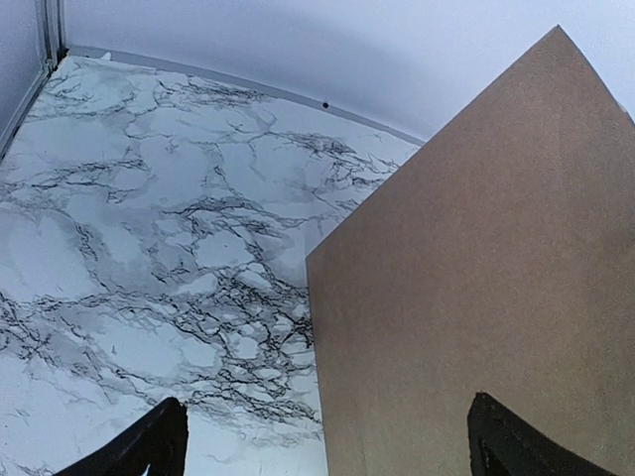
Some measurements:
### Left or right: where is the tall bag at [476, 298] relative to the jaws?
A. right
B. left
A.

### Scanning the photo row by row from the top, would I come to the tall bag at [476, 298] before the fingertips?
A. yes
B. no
A.

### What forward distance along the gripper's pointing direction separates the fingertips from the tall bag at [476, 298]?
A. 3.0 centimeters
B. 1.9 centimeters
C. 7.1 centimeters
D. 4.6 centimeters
C.

